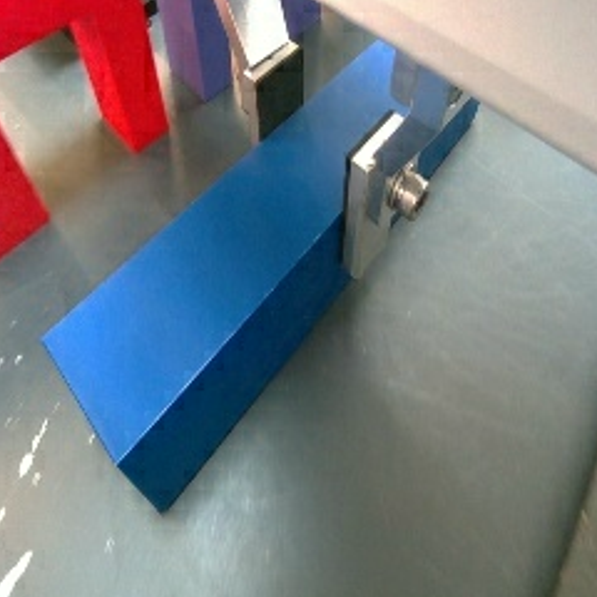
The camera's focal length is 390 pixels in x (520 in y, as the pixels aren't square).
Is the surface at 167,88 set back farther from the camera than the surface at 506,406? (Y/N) Y.
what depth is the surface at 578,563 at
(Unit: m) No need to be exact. 0.11
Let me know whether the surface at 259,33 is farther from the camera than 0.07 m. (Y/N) Y.
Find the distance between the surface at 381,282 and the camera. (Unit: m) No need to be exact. 0.16
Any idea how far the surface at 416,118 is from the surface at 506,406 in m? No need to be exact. 0.08
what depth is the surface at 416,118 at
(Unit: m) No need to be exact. 0.11
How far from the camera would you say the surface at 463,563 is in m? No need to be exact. 0.12
